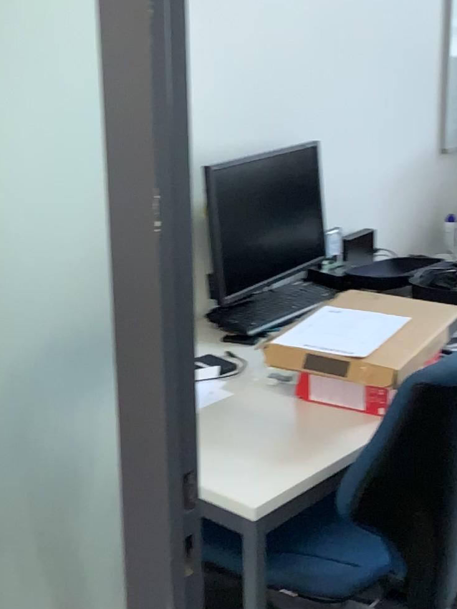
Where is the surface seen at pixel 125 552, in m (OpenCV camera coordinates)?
(-0.12, 0.28, 1.15)

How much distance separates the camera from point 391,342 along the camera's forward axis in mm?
2134

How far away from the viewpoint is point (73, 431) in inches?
45.7

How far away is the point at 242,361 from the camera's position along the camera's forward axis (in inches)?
88.8

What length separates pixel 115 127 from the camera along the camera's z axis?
39.0 inches

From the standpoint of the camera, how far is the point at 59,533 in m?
1.26

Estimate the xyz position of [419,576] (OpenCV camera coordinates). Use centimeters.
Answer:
(37, 52, 195)

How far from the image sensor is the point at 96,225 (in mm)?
1045

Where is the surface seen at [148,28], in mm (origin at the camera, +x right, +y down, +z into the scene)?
(-80, -275, 978)

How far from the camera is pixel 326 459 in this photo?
193 cm

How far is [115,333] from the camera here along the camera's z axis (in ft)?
3.47

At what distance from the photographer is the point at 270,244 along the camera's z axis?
272cm
